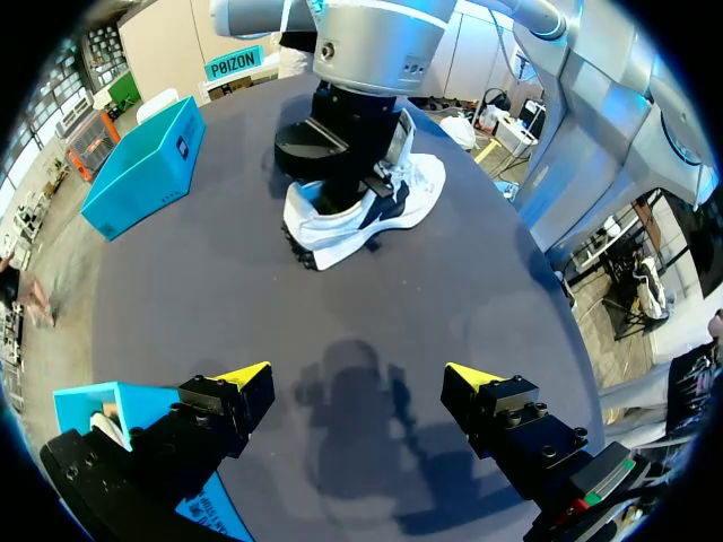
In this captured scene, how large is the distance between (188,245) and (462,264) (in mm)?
473

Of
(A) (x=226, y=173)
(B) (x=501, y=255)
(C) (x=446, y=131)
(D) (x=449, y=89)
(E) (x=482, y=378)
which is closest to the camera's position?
(E) (x=482, y=378)

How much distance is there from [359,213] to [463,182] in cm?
27.5

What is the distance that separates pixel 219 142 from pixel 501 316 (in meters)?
0.75

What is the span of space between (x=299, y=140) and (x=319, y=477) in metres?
0.37

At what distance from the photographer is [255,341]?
11.40 inches

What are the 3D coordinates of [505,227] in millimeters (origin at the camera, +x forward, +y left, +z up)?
(380, -272, 92)

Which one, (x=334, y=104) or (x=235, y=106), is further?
(x=235, y=106)

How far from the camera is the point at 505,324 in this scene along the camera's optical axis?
0.996 ft

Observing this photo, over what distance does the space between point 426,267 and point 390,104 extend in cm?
23.2

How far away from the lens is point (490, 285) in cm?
33.0

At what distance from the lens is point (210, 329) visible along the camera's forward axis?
29.3cm

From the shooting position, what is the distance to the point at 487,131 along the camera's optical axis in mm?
1867

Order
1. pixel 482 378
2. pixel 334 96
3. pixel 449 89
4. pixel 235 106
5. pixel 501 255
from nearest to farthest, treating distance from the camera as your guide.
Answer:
1. pixel 482 378
2. pixel 334 96
3. pixel 501 255
4. pixel 235 106
5. pixel 449 89

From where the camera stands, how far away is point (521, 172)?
5.271 ft

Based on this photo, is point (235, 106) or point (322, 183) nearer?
point (322, 183)

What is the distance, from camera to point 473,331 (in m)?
0.30

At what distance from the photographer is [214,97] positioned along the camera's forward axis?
1128 millimetres

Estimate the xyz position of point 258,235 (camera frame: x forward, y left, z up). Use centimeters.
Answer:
(36.0, 16.5, 6.7)

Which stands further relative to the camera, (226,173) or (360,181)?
(226,173)

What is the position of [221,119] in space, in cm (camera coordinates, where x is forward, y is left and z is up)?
(56.3, 45.4, 51.9)

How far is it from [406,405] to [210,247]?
386mm

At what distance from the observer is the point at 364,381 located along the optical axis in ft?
0.90
